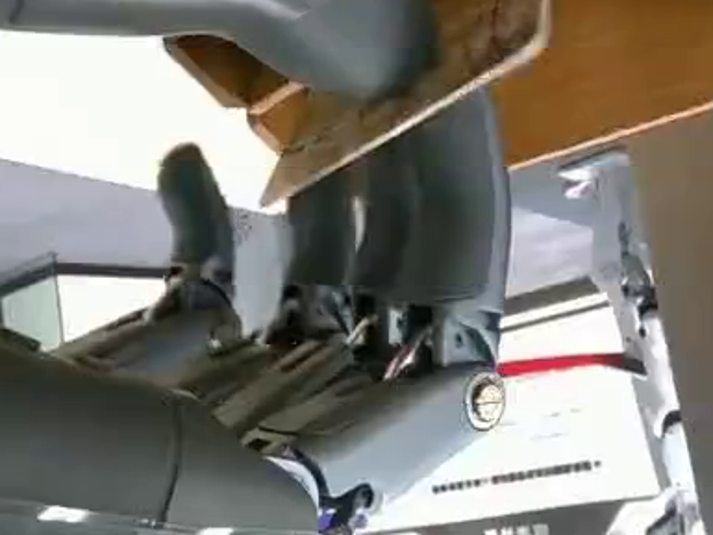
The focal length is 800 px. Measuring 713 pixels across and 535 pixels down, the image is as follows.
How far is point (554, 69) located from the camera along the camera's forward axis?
0.162m

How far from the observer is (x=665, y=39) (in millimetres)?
150

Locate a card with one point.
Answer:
(487, 24)

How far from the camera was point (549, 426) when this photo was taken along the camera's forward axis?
19.847 feet

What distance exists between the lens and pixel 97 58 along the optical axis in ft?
1.246

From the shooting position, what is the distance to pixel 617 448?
571.0 cm

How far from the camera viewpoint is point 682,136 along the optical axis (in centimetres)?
30.2

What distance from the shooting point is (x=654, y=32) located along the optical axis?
151mm

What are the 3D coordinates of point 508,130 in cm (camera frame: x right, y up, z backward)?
(3.2, 2.9, -16.6)

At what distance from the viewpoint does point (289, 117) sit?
17.6 centimetres
